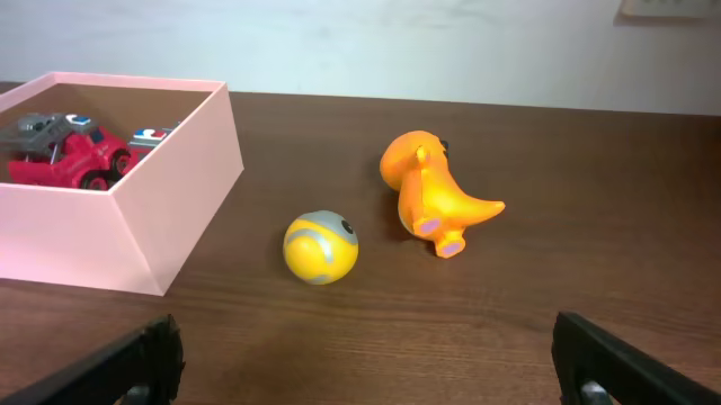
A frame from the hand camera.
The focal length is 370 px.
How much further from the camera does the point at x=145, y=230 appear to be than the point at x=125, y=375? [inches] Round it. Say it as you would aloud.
Seven inches
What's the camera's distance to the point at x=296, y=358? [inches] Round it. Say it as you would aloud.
Ten inches
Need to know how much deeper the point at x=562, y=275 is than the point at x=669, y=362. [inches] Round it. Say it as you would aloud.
Two inches
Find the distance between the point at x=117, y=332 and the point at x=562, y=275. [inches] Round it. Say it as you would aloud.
Fourteen inches
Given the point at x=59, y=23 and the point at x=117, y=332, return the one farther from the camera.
The point at x=59, y=23
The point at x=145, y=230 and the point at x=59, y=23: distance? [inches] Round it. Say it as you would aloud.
Twenty-one inches
